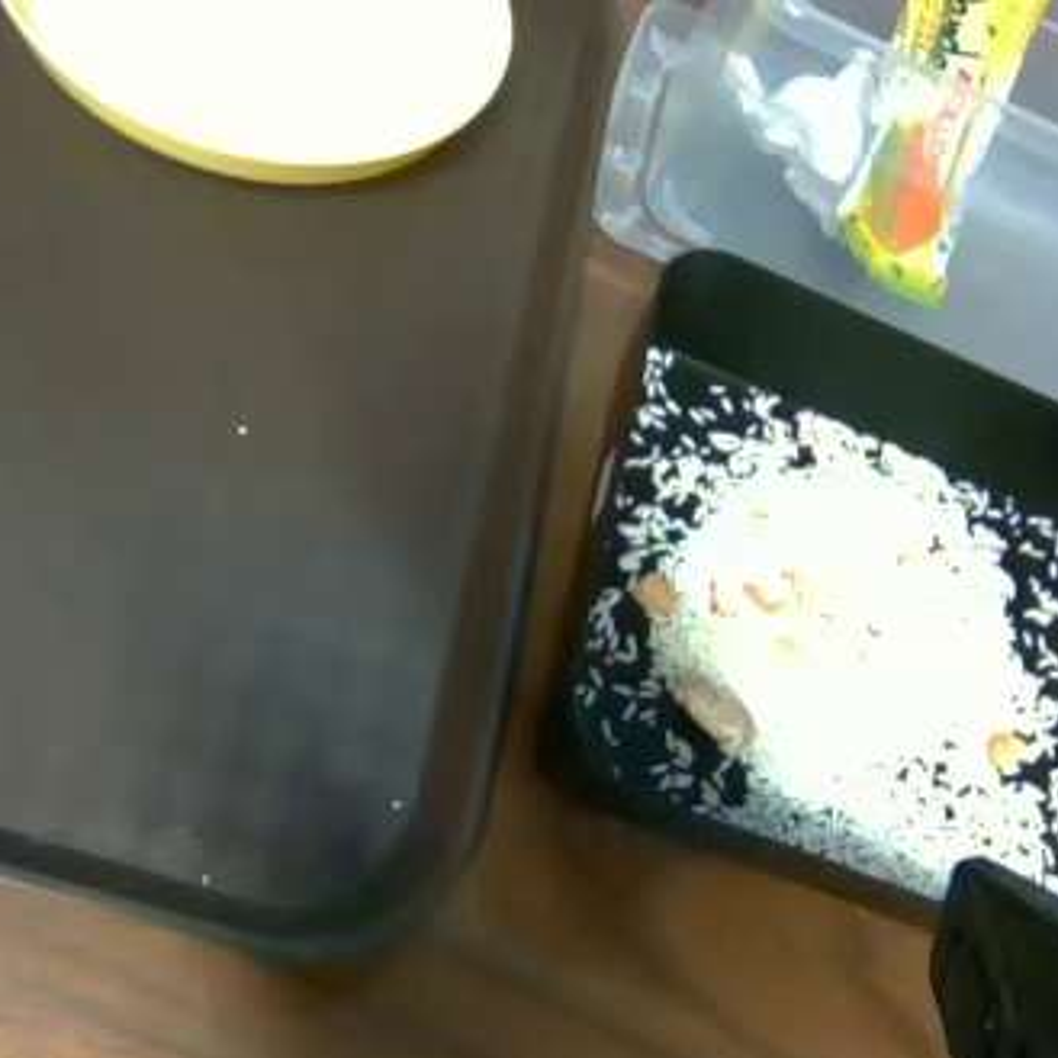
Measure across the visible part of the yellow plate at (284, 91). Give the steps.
True size ~ 14.6 cm
Edges: (69, 91), (493, 91)
Apparent size = 493 - 69 = 424 px
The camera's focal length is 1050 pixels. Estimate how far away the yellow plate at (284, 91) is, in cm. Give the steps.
Distance from the camera = focal length * true size / apparent size = 1050 * 14.6 / 424 = 36.2 cm
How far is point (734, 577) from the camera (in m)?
0.333
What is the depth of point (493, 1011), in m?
0.264
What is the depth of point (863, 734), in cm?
32.2
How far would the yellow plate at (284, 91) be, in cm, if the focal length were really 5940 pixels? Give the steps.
Distance from the camera = focal length * true size / apparent size = 5940 * 14.6 / 424 = 204.5 cm
